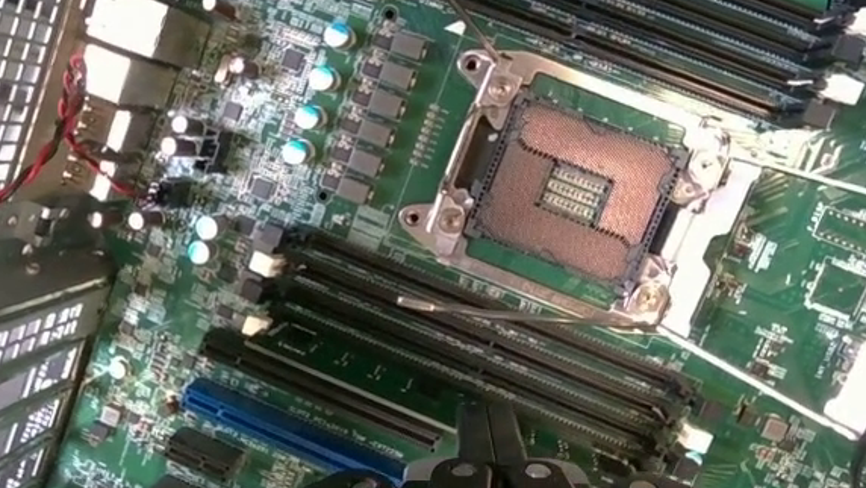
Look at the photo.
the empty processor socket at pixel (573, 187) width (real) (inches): 2.3
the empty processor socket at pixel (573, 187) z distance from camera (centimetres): 20.0
